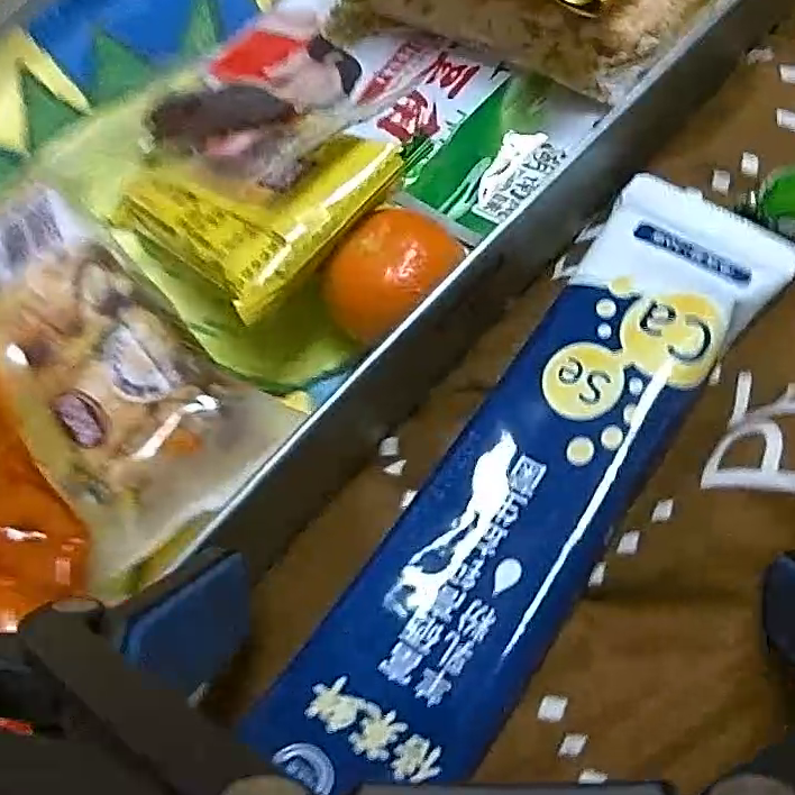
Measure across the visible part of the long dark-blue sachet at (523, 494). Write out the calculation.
Real size: about 3.7 cm
Edge pixels: (452, 443), (604, 553)
Size in the image = sqrt((604 - 452)^2 + (553 - 443)^2) = 188 px
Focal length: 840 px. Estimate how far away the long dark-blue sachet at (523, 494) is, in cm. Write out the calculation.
Distance = focal length * real size / size in the image = 840 * 3.7 / 188 = 16.5 cm
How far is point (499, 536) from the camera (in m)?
0.155
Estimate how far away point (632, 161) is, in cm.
20.0
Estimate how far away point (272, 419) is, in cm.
17.6
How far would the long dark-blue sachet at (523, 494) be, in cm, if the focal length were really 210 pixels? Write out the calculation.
Distance = focal length * real size / size in the image = 210 * 3.7 / 188 = 4.1 cm
